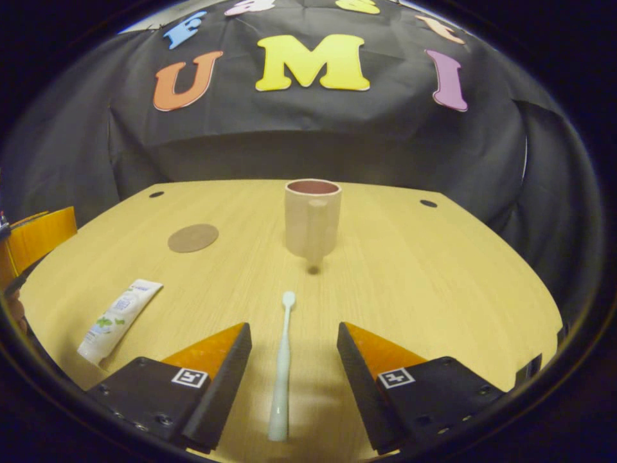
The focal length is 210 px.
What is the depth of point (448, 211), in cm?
44.2
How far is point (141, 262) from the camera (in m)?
0.28
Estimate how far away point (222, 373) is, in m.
0.08
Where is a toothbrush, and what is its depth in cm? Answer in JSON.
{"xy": [282, 366], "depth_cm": 14.8}
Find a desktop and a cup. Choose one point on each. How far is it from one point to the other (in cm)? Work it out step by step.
Desktop: pixel (427, 276), depth ~ 24.6 cm
Cup: pixel (312, 217), depth ~ 23.0 cm
Difference across the image ~ 19.3 cm
Depth difference = 24.6 - 23.0 = 1.6 cm
Straight-line distance = sqrt(difference across the image**2 + depth difference**2) = sqrt(19.3**2 + 1.6**2) = 19.4 cm
